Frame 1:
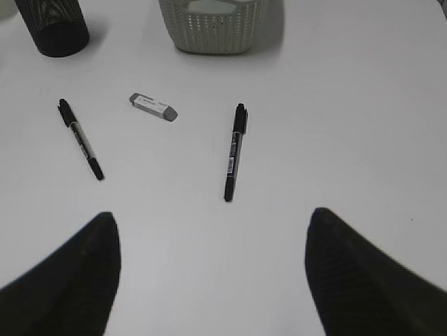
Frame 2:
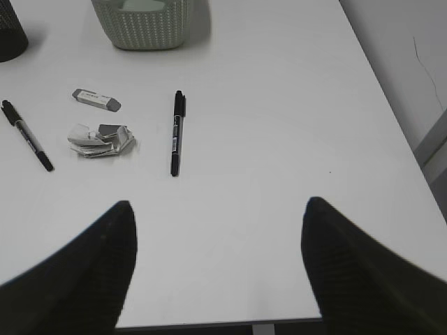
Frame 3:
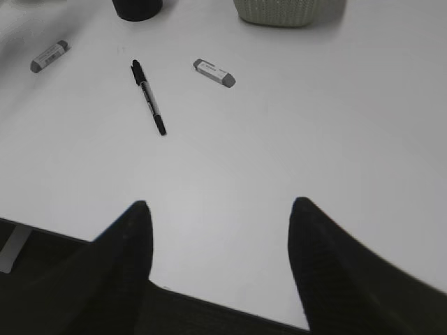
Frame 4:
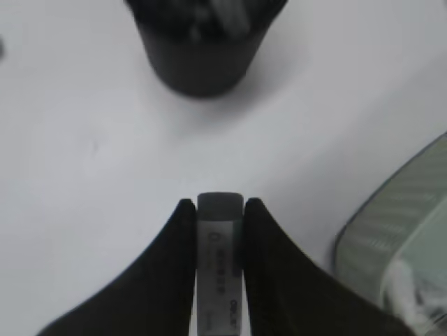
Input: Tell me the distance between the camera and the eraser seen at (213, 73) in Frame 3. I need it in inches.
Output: It's 18.2 inches away.
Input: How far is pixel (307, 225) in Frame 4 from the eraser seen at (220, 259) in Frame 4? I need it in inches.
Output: Somewhere around 5.7 inches.
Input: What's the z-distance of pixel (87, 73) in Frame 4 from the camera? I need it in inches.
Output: Somewhere near 8.8 inches.
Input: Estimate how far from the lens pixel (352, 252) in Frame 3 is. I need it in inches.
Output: I'd say 3.3 inches.
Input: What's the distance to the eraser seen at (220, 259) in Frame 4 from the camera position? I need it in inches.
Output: Roughly 4.3 inches from the viewpoint.
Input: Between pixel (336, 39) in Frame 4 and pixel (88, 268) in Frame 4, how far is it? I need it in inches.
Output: About 8.8 inches apart.
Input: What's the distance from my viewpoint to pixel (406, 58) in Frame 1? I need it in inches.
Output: Approximately 20.9 inches.
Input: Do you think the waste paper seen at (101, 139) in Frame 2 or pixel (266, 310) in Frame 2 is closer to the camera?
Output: It's pixel (266, 310) in Frame 2.
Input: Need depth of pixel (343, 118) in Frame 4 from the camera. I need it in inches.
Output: I'd estimate 9.3 inches.
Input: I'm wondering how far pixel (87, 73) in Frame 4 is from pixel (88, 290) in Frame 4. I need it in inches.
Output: Roughly 5.6 inches in a straight line.
